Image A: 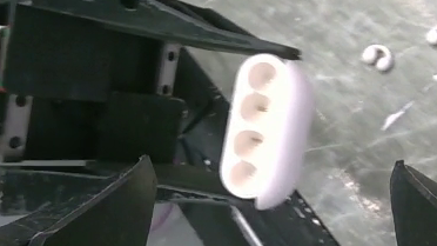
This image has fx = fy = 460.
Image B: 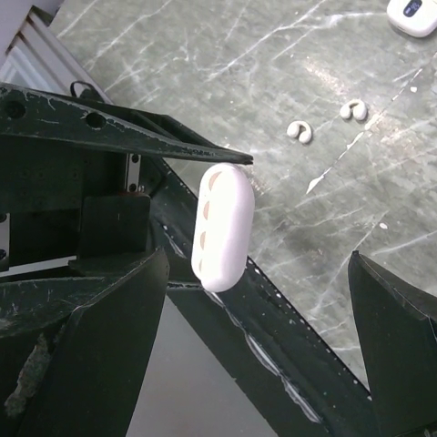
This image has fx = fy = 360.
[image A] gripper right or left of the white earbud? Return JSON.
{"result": "left"}
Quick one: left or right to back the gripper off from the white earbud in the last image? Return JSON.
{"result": "left"}
